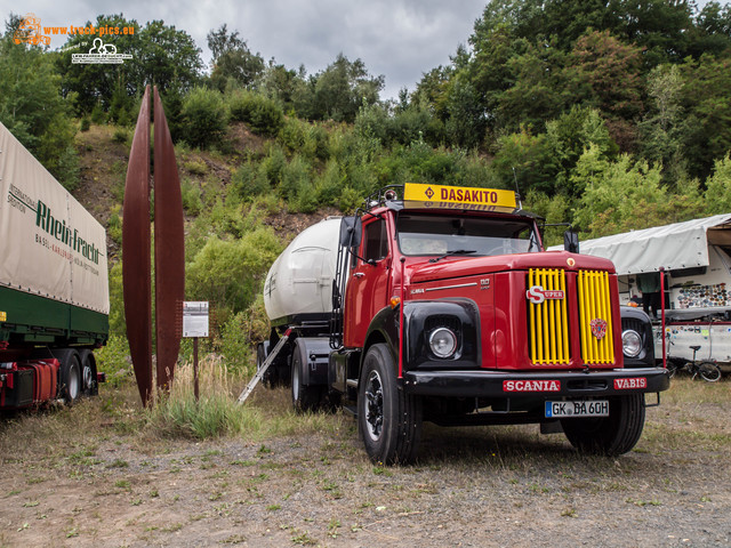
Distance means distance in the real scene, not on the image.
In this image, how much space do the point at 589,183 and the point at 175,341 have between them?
2535 cm

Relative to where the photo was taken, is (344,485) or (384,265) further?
(384,265)

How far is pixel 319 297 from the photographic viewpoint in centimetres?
978

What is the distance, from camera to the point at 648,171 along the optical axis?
28.5 metres

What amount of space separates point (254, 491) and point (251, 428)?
2.68 m

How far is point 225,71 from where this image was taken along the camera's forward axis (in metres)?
50.9

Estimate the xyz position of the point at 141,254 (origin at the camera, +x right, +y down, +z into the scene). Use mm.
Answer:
(-3455, -308, 9266)

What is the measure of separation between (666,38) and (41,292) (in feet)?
148

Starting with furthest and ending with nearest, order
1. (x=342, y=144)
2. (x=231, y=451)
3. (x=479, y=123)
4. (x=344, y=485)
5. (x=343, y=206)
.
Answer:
(x=479, y=123), (x=342, y=144), (x=343, y=206), (x=231, y=451), (x=344, y=485)

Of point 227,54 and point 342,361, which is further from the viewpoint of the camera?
point 227,54

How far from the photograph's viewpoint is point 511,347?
5.07 meters

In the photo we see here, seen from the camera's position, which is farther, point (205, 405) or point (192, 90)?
point (192, 90)

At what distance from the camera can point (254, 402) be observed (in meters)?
10.1

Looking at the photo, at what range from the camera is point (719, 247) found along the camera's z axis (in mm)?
12867

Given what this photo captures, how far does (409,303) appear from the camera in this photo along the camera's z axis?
17.5 ft

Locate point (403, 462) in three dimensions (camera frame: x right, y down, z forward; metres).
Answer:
(0.35, 1.71, 5.43)

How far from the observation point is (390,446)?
5379mm

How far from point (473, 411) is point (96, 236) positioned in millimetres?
9678

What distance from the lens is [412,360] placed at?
16.6 ft

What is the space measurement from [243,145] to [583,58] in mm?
21633

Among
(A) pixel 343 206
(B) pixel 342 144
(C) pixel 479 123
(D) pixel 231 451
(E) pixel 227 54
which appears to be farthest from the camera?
(E) pixel 227 54

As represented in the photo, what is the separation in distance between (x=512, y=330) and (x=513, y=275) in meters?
0.47

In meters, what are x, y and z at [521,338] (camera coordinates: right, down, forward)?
(1.31, 0.54, 5.05)
